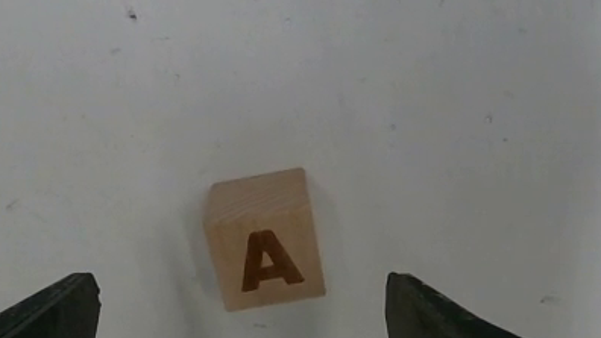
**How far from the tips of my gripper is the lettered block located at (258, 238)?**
Around 1.4 centimetres.

